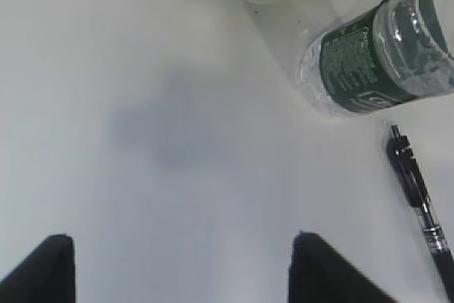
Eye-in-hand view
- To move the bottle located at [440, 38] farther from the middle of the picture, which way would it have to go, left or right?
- Right.
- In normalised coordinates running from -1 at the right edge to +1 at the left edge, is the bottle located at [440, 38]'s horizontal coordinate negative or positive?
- Negative.
